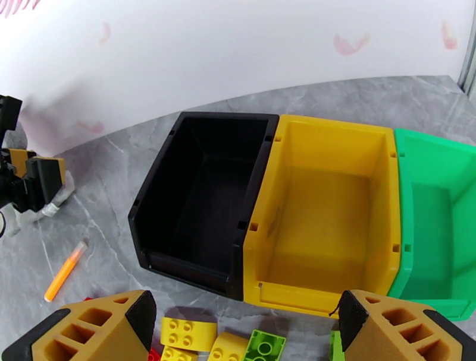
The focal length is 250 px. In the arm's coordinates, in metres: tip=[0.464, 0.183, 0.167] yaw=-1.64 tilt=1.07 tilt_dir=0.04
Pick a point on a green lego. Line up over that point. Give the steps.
Green lego: pixel (265, 346)
Where the gripper would land: (279, 318)
Gap right in the picture ≈ -0.013 m
Gap up in the picture ≈ -0.028 m
Picture right, in the arm's axes = (cos(yaw), sin(yaw)) = (cos(-1.64), sin(-1.64)) = (-0.069, -0.998)
Picture up, in the arm's axes = (-sin(yaw), cos(yaw)) = (0.998, -0.069)
Move = gap right × picture right + gap up × picture up = -0.013 × (-0.069, -0.998) + (-0.028) × (0.998, -0.069) = (-0.027, 0.015) m
Goal = tip + move = (0.464, 0.183) + (-0.027, 0.015) = (0.437, 0.198) m
Length of the move = √((-0.027)² + 0.015²) = 0.031 m
Lined up to begin with (within 0.02 m)? 0.031 ≥ 0.02, so no
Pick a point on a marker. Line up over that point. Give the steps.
Marker: pixel (73, 258)
Where the gripper would land: (279, 318)
Gap right in the picture ≈ -0.291 m
Gap up in the picture ≈ 0.060 m
Picture right, in the arm's axes = (cos(yaw), sin(yaw)) = (cos(-1.64), sin(-1.64)) = (-0.069, -0.998)
Picture up, in the arm's axes = (-sin(yaw), cos(yaw)) = (0.998, -0.069)
Move = gap right × picture right + gap up × picture up = -0.291 × (-0.069, -0.998) + 0.060 × (0.998, -0.069) = (0.080, 0.286) m
Goal = tip + move = (0.464, 0.183) + (0.080, 0.286) = (0.544, 0.469) m
Length of the move = √(0.080² + 0.286²) = 0.297 m
Lined up to begin with (within 0.02 m)? 0.297 ≥ 0.02, so no
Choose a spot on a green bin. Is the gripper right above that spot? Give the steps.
Green bin: pixel (437, 167)
Where the gripper would land: (279, 318)
Gap right in the picture ≈ 0.196 m
Gap up in the picture ≈ 0.123 m
Picture right, in the arm's axes = (cos(yaw), sin(yaw)) = (cos(-1.64), sin(-1.64)) = (-0.069, -0.998)
Picture up, in the arm's axes = (-sin(yaw), cos(yaw)) = (0.998, -0.069)
Move = gap right × picture right + gap up × picture up = 0.196 × (-0.069, -0.998) + 0.123 × (0.998, -0.069) = (0.109, -0.204) m
Goal = tip + move = (0.464, 0.183) + (0.109, -0.204) = (0.573, -0.021) m
Length of the move = √(0.109² + (-0.204)²) = 0.231 m
Lined up (within 0.02 m)? 0.231 ≥ 0.02, so no
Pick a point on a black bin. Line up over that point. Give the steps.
Black bin: pixel (190, 212)
Where the gripper would land: (279, 318)
Gap right in the picture ≈ -0.100 m
Gap up in the picture ≈ 0.127 m
Picture right, in the arm's axes = (cos(yaw), sin(yaw)) = (cos(-1.64), sin(-1.64)) = (-0.069, -0.998)
Picture up, in the arm's axes = (-sin(yaw), cos(yaw)) = (0.998, -0.069)
Move = gap right × picture right + gap up × picture up = -0.100 × (-0.069, -0.998) + 0.127 × (0.998, -0.069) = (0.134, 0.091) m
Goal = tip + move = (0.464, 0.183) + (0.134, 0.091) = (0.598, 0.274) m
Length of the move = √(0.134² + 0.091²) = 0.162 m
Lined up to begin with (within 0.02 m)? 0.162 ≥ 0.02, so no
